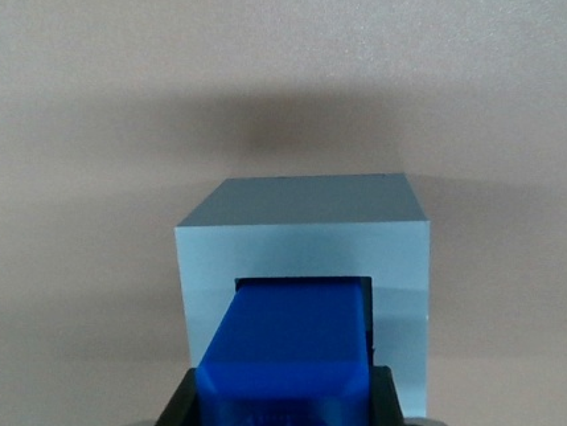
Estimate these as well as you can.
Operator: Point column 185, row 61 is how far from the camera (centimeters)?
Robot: Around 24.5 cm.
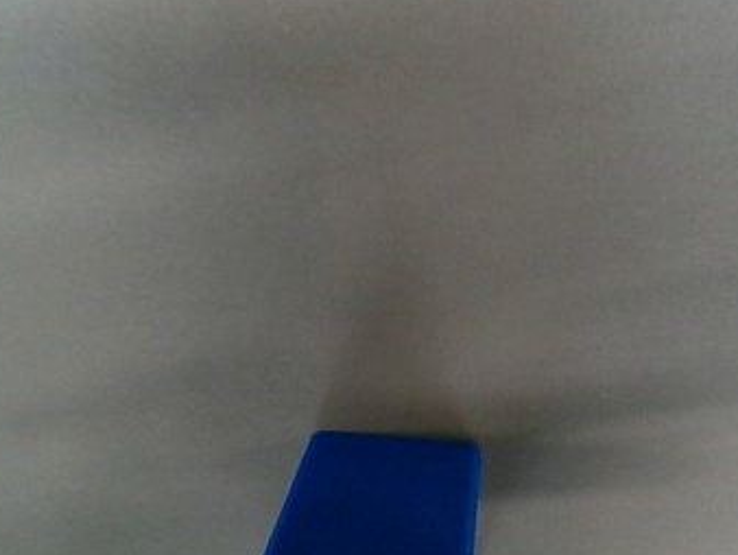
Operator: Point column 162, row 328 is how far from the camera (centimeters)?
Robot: Around 21.9 cm.
